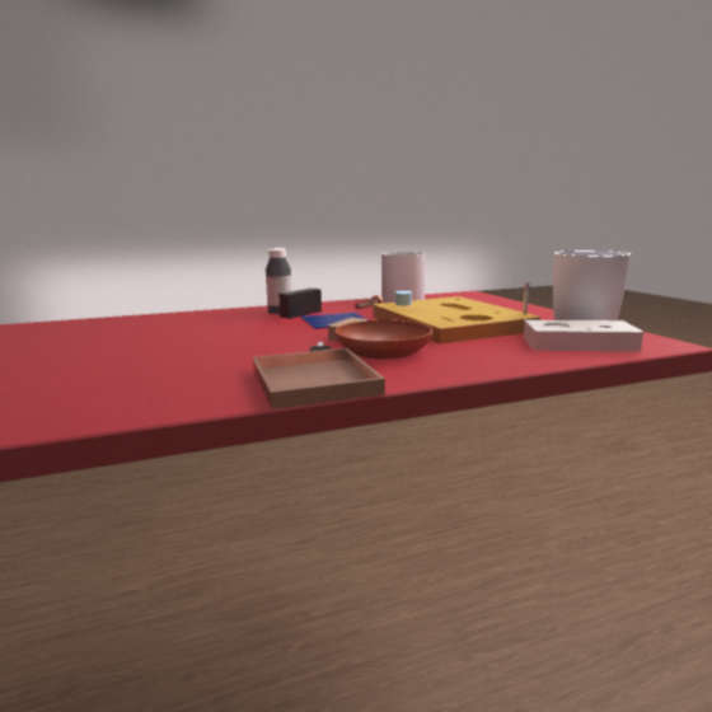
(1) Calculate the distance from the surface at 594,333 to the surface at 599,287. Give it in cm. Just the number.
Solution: 9.4
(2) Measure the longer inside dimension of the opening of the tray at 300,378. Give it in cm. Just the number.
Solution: 11.7
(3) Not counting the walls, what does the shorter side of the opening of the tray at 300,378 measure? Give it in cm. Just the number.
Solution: 10.3
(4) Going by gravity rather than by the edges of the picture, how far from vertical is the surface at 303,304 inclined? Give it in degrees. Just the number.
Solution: 0
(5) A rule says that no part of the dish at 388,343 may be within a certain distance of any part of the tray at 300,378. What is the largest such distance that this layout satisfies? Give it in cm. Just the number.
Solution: 0.8
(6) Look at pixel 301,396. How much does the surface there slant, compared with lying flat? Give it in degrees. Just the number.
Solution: 89
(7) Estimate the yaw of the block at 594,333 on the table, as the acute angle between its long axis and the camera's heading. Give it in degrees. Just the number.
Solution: 83
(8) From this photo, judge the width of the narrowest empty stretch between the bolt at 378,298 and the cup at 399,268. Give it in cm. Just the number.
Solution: 5.2
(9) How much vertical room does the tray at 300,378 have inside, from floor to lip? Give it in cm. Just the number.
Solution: 1.3
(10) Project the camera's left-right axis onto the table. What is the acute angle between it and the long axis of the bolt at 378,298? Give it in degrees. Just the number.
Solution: 56
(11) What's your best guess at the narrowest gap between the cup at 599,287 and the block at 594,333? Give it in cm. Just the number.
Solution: 1.6
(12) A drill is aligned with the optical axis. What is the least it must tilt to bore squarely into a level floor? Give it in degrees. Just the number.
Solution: 74
